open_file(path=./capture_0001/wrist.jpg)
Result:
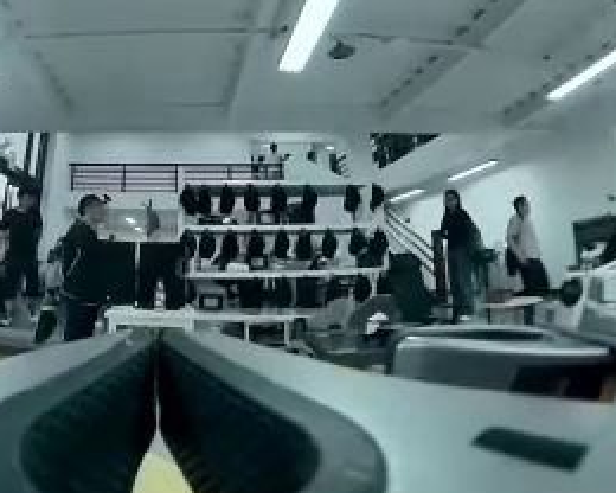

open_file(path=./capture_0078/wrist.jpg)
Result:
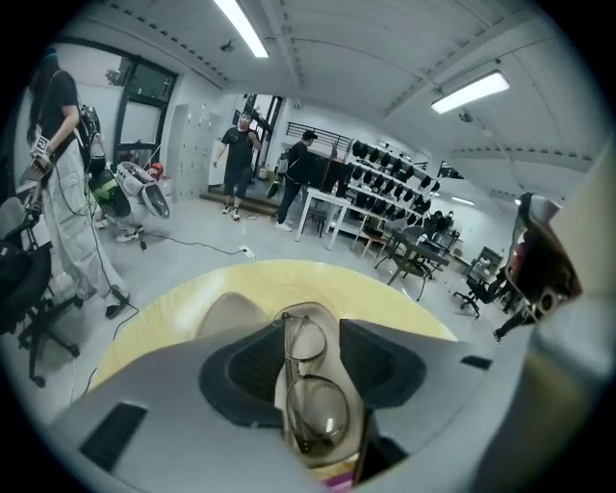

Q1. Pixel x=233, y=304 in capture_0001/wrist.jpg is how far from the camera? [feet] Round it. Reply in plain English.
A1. Approximately 11 ft.

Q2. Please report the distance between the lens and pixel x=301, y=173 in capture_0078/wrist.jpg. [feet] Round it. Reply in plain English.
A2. The depth is 6 ft.

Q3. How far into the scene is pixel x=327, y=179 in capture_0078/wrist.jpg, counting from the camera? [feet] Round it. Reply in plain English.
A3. 6 ft.

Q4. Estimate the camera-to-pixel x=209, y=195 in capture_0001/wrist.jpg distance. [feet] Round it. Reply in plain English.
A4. It's 10 ft away.

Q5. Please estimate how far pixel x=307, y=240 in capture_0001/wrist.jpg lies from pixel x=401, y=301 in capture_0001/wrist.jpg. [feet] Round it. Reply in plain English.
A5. Estimated: 3 ft.

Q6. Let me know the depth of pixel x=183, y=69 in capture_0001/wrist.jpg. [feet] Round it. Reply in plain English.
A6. 9 ft.

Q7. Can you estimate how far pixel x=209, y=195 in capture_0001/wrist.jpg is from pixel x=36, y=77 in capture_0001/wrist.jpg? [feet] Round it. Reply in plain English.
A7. 6 ft or so.

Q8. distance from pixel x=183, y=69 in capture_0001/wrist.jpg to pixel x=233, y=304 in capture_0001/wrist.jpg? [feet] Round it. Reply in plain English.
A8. About 7 ft.

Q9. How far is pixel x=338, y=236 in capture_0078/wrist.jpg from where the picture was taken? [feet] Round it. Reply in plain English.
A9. Approximately 9 ft.

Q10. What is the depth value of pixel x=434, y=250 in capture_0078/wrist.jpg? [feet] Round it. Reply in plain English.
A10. It's about 4 ft away.

